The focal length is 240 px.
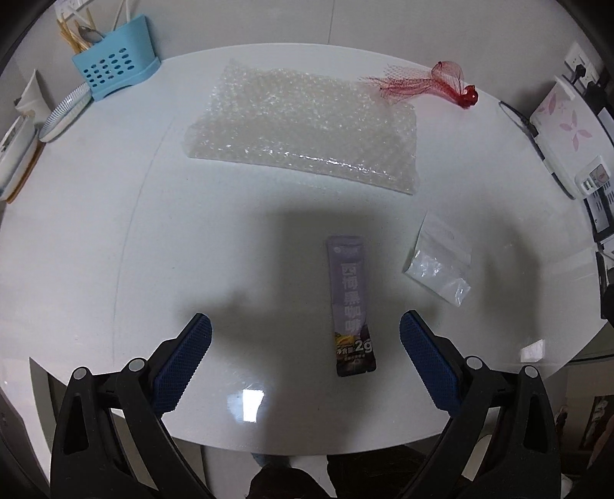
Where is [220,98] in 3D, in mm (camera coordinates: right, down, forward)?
(-104, -189, 232)

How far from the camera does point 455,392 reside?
0.056 m

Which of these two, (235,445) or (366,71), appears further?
(366,71)

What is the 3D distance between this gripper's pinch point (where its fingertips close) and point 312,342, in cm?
3.8

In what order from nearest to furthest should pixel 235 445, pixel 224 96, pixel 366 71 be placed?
1. pixel 235 445
2. pixel 224 96
3. pixel 366 71

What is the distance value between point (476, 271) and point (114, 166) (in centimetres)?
40.6

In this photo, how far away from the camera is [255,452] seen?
12.7 centimetres

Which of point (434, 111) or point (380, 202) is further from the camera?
point (434, 111)

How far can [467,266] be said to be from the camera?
0.594ft

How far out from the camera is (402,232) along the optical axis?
18.7 centimetres

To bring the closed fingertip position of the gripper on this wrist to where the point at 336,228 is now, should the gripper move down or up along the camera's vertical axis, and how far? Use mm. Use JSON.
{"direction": "up", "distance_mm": 53}

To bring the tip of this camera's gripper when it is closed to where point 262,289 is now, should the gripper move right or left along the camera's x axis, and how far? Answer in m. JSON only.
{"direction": "left", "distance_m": 0.030}

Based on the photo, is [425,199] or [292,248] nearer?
[292,248]

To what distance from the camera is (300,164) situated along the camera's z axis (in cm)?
20.1

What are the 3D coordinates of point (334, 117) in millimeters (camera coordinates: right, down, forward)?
(32, -146, 225)

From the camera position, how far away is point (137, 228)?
0.176m

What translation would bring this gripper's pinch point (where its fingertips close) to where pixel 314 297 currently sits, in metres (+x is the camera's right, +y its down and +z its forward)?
(0.007, -0.003, 0.036)

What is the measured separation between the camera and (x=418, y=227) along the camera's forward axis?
0.622 ft

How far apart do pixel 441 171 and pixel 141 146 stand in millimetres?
341

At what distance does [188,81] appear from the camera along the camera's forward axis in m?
0.252

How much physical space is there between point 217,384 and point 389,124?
301 mm

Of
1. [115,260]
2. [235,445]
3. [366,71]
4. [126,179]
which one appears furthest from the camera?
[366,71]

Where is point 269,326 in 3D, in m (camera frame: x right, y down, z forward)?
(-0.025, 0.052, 0.159)

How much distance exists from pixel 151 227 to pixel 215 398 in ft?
0.497

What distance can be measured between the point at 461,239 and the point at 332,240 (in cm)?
12.8

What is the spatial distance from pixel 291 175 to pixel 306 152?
3.0 centimetres

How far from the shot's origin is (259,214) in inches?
7.28
